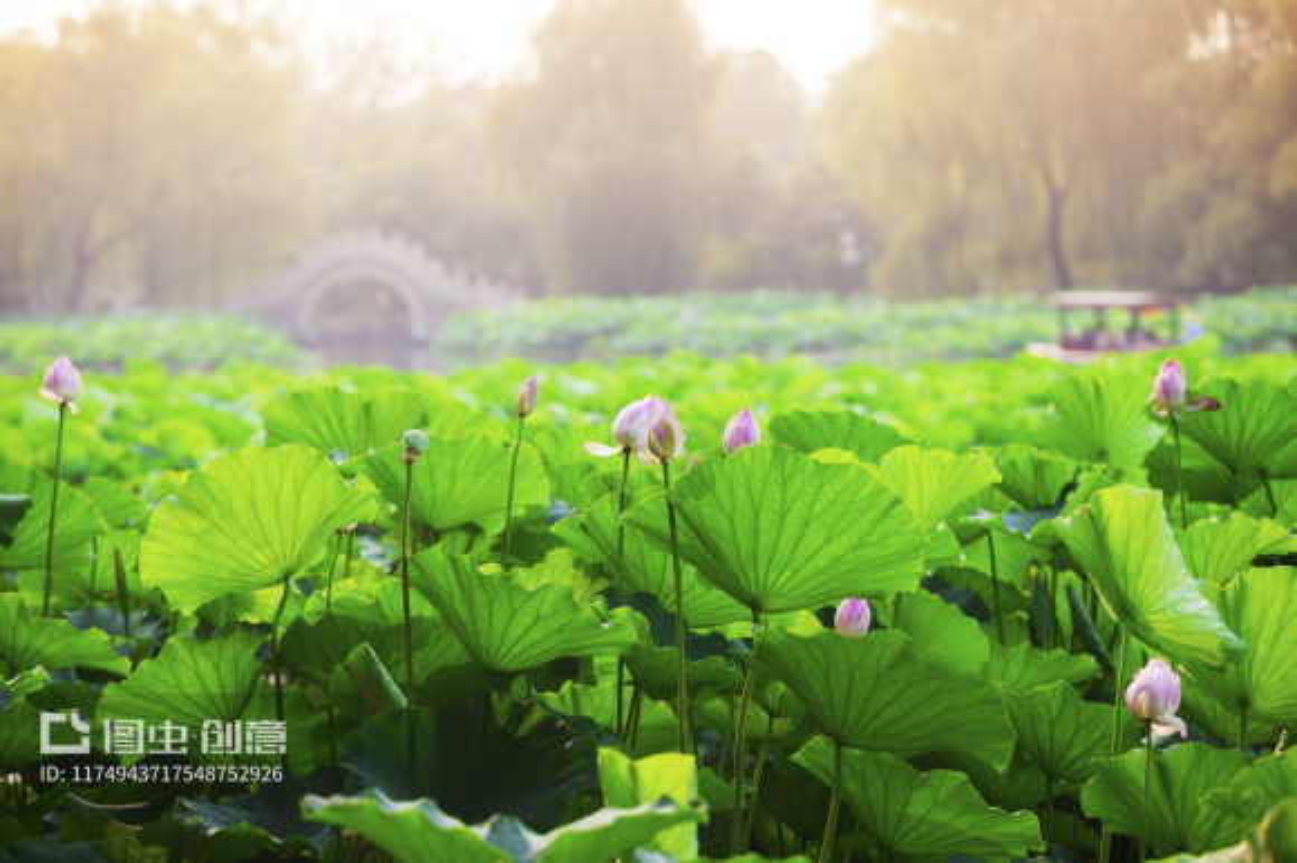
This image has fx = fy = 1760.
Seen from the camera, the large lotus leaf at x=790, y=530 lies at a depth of 2.92 m.
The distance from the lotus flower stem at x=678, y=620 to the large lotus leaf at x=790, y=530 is 0.24 m.
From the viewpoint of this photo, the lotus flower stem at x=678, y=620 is 2.88 m away.
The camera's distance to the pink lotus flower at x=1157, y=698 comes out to 2.81 m.
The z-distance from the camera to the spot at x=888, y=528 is 2.91 m.
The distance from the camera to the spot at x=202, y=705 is 3.18 m.
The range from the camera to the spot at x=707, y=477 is 2.87 m.
